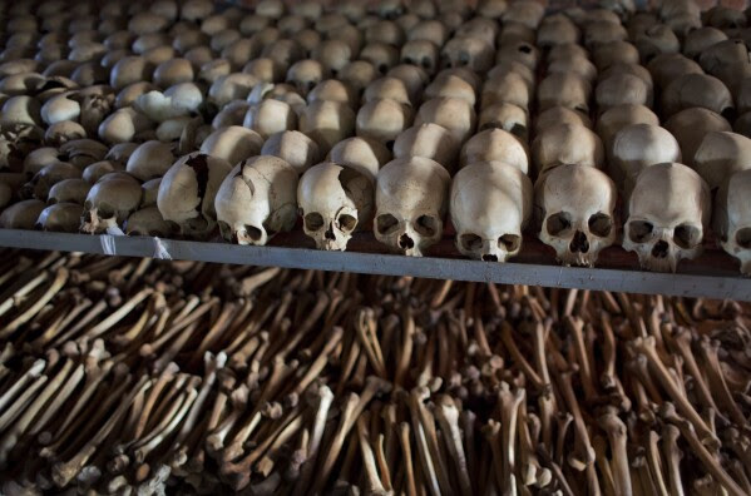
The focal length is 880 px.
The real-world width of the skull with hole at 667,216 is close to 13 centimeters.
